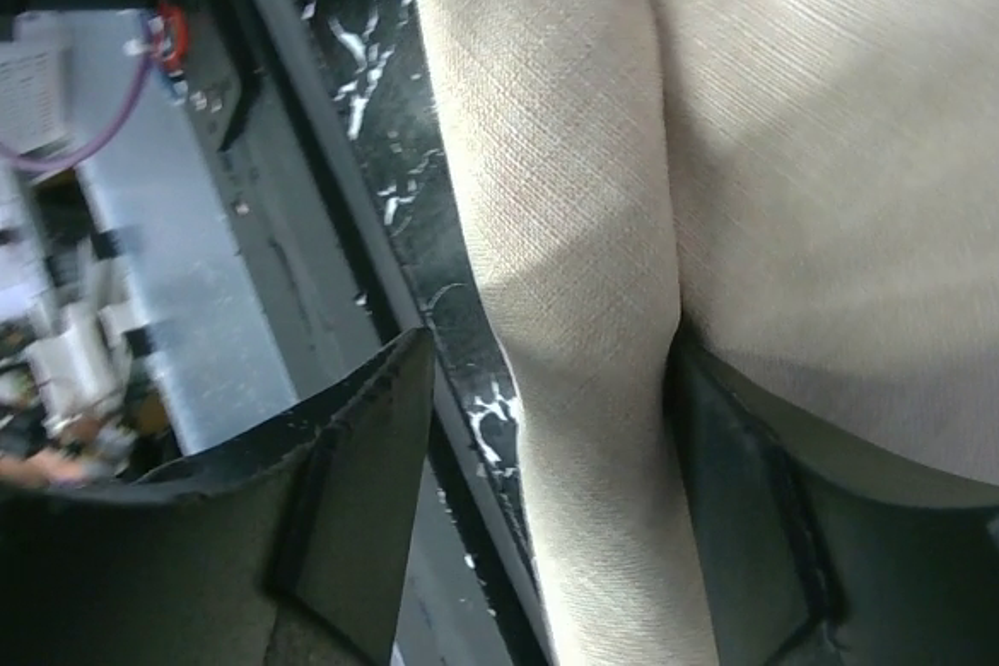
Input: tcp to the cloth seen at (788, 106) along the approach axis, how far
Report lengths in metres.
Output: 0.017 metres.
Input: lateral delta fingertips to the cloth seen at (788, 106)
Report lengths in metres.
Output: Right by 0.044 metres.
